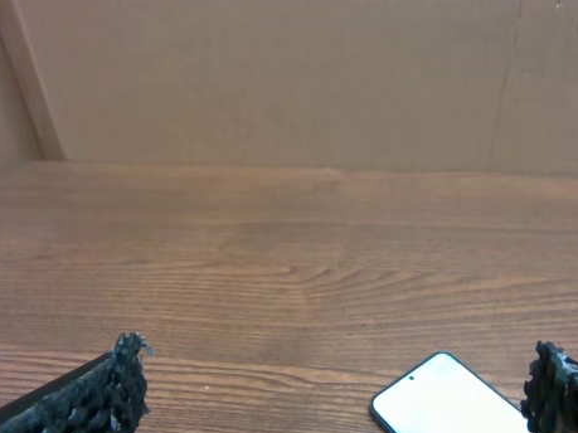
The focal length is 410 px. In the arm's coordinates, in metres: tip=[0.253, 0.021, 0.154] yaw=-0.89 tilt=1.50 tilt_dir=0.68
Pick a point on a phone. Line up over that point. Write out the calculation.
Phone: pixel (438, 410)
Where the gripper would land: below the picture
Gap right in the picture: about 0.065 m
Gap up in the picture: about 0.101 m
Picture right, in the arm's axes = (cos(yaw), sin(yaw)) = (cos(-0.89), sin(-0.89)) = (0.629, -0.777)
Picture up, in the arm's axes = (-sin(yaw), cos(yaw)) = (0.777, 0.629)
Move = gap right * picture right + gap up * picture up = 0.065 * (0.629, -0.777) + 0.101 * (0.777, 0.629) = (0.119, 0.013) m
Goal = tip + move = (0.253, 0.021) + (0.119, 0.013) = (0.372, 0.034) m
Length of the move = sqrt(0.119^2 + 0.013^2) = 0.120 m
Already lined up (within 0.02 m)? 0.120 >= 0.02, so no
